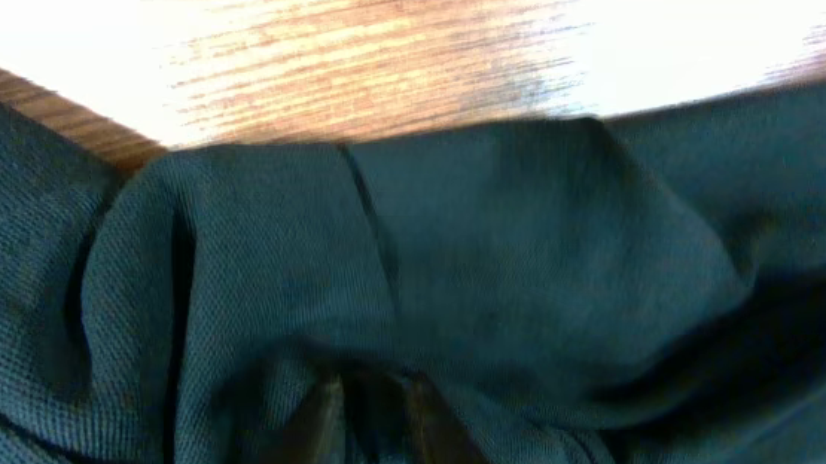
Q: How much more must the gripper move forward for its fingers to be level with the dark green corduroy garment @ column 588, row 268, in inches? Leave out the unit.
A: 1.8
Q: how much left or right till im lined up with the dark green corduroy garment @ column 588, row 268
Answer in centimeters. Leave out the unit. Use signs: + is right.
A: +5.9
